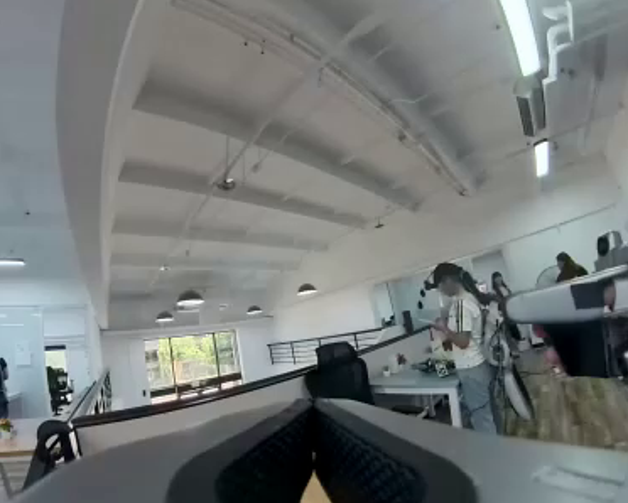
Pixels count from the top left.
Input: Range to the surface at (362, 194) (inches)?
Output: 202.7 inches
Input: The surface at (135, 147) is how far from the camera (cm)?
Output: 277.9 centimeters
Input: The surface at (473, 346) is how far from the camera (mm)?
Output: 1419 millimeters
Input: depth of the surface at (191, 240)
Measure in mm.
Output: 4847 millimeters
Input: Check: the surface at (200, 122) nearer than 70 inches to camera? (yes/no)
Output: no
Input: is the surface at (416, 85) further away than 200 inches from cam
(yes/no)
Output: no
